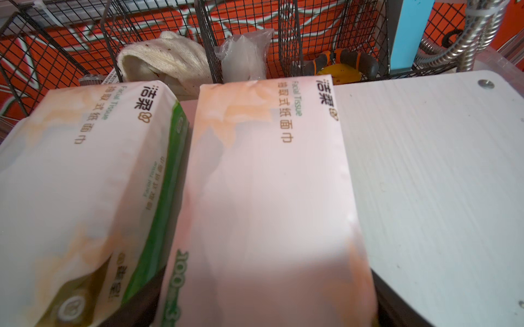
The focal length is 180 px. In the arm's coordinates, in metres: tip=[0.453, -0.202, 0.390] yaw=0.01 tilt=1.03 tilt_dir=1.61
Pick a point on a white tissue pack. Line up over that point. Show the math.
White tissue pack: pixel (270, 151)
Going straight down, the gripper lands at: (266, 265)
Gap right in the image: about 0.004 m
Gap up in the image: about 0.037 m
Image right, in the arm's axes = (cos(yaw), sin(yaw)) = (cos(0.01), sin(0.01)) = (1.000, 0.010)
Image up, in the arm's axes = (-sin(yaw), cos(yaw)) = (-0.010, 1.000)
Move = gap right * image right + gap up * image up = 0.004 * (1.000, 0.010) + 0.037 * (-0.010, 1.000) = (0.004, 0.037) m
Target = tip + move = (0.453, -0.202) + (0.004, 0.037) = (0.457, -0.165) m
Length of the move = sqrt(0.004^2 + 0.037^2) = 0.037 m
Lined up before the move (within 0.02 m)? 0.037 >= 0.02, so no
